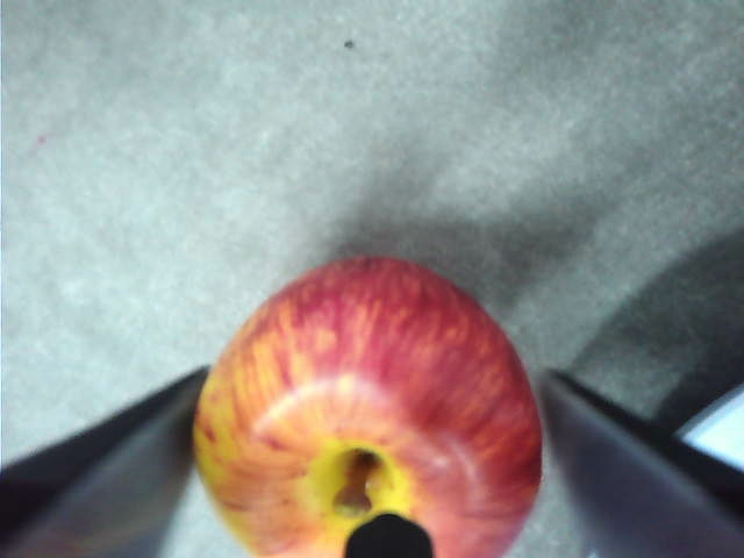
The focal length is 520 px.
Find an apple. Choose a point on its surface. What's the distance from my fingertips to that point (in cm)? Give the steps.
Where the fingertips would meet: pixel (380, 378), depth ≈ 13.4 cm
Apple: pixel (366, 407), depth ≈ 8.9 cm
Forward = object depth - fingertip depth = 8.9 - 13.4 = -4.5 cm
Right of the fingertips ≈ -0.2 cm
Down from the fingertips ≈ -0.4 cm
Total distance = √(forward² + right² + down²) = √((-4.5)² + (-0.2)² + (-0.4)²) = 4.5 cm
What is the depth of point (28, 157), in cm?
15.5
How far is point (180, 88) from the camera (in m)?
0.146
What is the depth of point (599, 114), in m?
0.137
